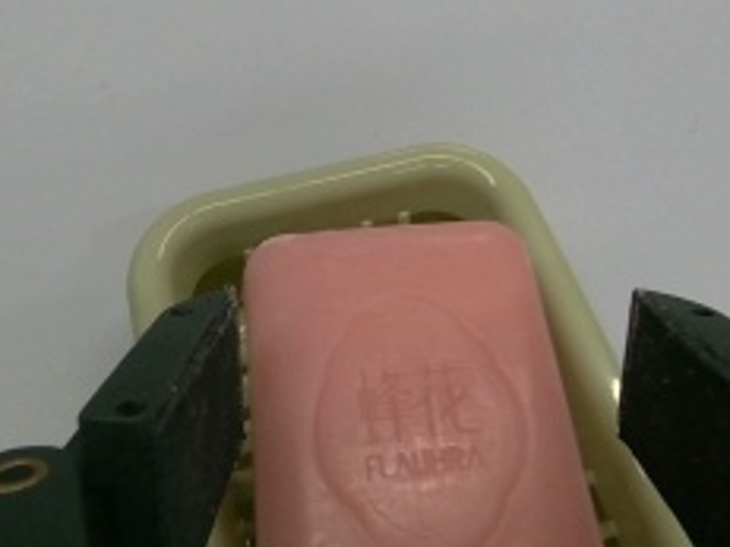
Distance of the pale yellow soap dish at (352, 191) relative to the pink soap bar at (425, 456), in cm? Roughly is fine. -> approximately 7 cm
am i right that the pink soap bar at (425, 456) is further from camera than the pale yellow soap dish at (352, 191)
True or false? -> false
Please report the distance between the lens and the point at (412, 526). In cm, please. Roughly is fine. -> approximately 8 cm
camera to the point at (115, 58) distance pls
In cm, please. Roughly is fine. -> approximately 20 cm
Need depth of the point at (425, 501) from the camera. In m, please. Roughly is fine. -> approximately 0.08 m
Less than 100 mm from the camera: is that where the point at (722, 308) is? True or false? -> false
